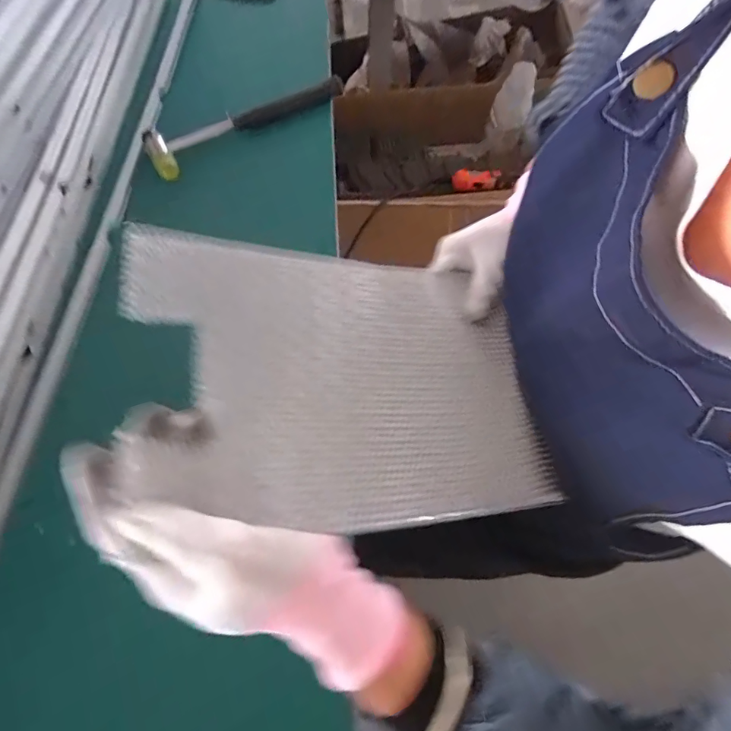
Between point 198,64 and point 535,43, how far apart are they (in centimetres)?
86.1

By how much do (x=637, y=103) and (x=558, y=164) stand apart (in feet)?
0.165

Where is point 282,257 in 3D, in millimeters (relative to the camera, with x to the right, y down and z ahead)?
(-61, -79, 324)

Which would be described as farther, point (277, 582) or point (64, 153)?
point (64, 153)

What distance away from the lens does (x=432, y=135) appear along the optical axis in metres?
0.966

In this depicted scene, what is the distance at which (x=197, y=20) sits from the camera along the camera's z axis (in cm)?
61.1

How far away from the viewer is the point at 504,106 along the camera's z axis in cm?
78.9

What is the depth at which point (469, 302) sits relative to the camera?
0.365m

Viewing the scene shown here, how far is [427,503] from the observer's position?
11.73 inches

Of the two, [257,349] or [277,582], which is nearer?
[277,582]

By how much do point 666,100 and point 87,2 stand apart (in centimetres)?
64.4

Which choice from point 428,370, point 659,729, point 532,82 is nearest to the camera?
point 659,729

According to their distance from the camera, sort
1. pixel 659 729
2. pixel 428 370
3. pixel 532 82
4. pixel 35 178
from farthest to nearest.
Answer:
1. pixel 532 82
2. pixel 35 178
3. pixel 428 370
4. pixel 659 729

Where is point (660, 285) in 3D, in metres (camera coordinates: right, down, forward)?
(0.141, -0.038, 0.210)

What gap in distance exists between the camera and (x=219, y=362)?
27.5 cm

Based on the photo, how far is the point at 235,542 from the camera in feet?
0.637

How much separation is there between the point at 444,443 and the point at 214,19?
679 mm

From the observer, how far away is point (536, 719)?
214 millimetres

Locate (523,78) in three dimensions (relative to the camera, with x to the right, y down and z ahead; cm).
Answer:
(27.7, -50.1, 76.8)

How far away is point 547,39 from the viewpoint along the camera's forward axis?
3.562 feet

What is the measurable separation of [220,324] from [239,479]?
104mm

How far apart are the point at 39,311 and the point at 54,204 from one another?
11.7 centimetres

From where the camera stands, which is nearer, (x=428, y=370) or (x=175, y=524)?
(x=175, y=524)
